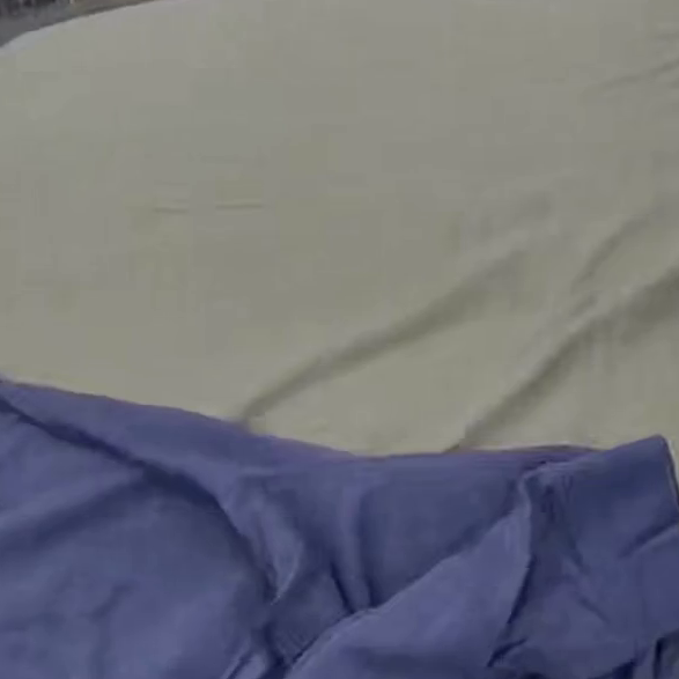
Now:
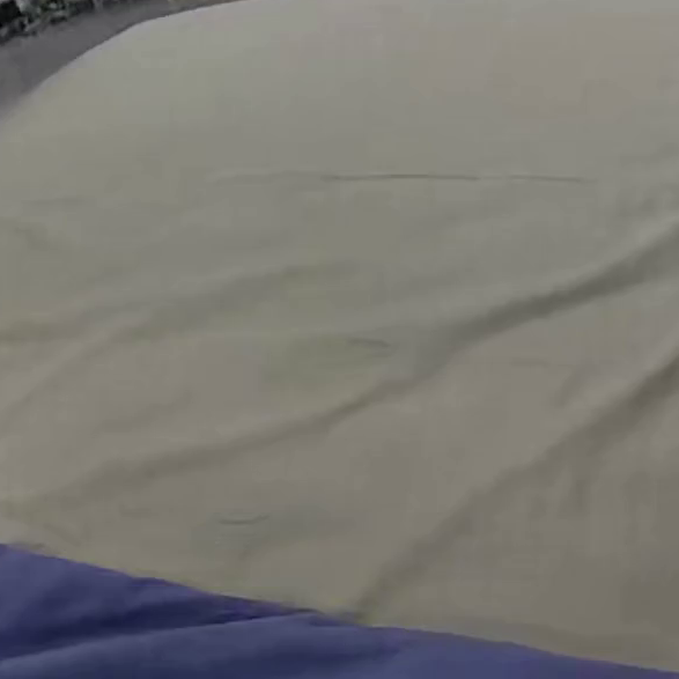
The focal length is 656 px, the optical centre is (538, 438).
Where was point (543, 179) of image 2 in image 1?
[383, 195]
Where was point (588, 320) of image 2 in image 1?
[410, 359]
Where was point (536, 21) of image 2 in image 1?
[409, 18]
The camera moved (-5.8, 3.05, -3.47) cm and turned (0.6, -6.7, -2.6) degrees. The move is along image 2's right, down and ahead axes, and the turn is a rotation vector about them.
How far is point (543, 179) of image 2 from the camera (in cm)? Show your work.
In image 1: (383, 195)
Lens distortion: too large to triangulate
Estimated depth: about 52.1 cm
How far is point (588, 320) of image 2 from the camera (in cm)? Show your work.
In image 1: (410, 359)
Lens distortion: small
Without the rotation = (410, 359) rotated by (-0.6, 6.7, 2.6) degrees = (492, 363)
Shift in x = 492 - 588 = -96 px
Pixels from centre = 492 - 538 = -46 px
Depth = (focal length * move right - pixels from centre * move ahead) / shift = (656 * (-5.8) - (-46) * (-3.47)) / (-96) = (-3804.8 - 159.62) / (-96) = -3964.42 / (-96) = 41.3 cm
